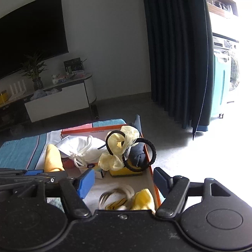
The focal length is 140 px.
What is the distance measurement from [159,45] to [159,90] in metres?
0.474

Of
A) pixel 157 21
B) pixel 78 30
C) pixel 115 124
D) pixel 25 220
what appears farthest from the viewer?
pixel 78 30

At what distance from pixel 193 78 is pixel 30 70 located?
146.6 centimetres

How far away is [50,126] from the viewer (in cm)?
143.1

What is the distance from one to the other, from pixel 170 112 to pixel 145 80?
0.619 meters

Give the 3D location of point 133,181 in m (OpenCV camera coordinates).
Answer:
(0.016, 0.108, 0.267)

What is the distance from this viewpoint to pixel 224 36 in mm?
1087

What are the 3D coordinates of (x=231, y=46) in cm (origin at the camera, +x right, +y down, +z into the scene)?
(122.1, -94.5, 114.0)

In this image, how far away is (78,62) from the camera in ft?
4.455

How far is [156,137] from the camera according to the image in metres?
1.072

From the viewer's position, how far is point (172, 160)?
850 mm

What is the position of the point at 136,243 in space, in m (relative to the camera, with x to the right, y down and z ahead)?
(0.004, 0.040, 0.037)

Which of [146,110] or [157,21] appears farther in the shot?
[146,110]

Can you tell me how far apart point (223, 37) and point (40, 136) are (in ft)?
5.997

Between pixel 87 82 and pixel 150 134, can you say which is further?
pixel 87 82

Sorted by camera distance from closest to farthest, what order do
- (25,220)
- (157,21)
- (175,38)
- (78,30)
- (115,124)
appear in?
(25,220) < (115,124) < (175,38) < (157,21) < (78,30)

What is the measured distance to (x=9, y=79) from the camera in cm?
122.2

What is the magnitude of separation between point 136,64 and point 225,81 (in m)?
0.986

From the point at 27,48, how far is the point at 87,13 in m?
0.734

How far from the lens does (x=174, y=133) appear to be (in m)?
1.082

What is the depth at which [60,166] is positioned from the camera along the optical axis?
0.622 feet

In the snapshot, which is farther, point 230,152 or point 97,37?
point 97,37

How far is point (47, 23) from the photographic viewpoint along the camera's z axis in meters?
1.056
